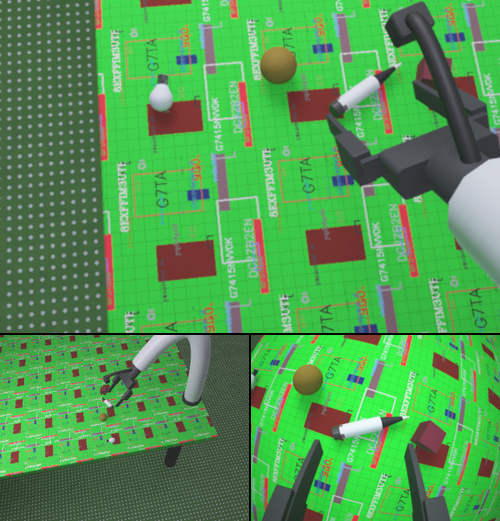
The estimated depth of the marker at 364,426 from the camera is 14.4cm.
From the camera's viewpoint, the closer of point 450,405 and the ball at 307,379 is the ball at 307,379.
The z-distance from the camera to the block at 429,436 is 14.0cm.
